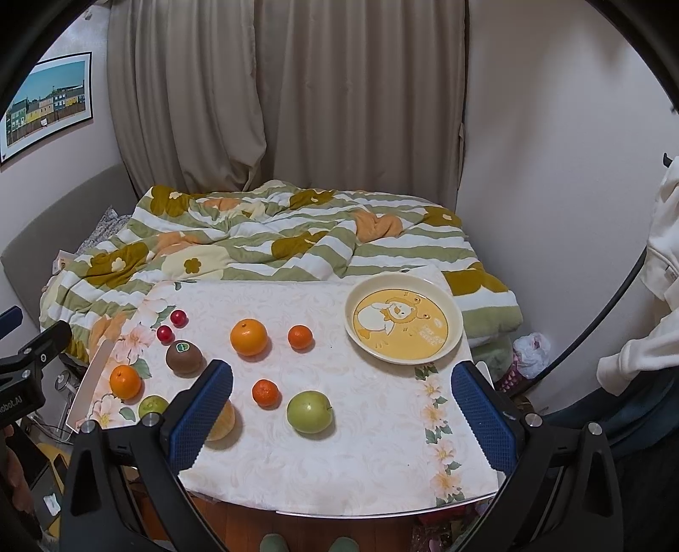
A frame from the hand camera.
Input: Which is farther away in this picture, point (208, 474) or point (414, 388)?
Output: point (414, 388)
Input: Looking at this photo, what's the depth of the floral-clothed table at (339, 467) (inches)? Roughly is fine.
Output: 10
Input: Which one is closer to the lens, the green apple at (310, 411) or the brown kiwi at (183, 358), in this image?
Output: green apple
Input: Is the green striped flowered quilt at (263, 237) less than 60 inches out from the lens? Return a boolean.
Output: true
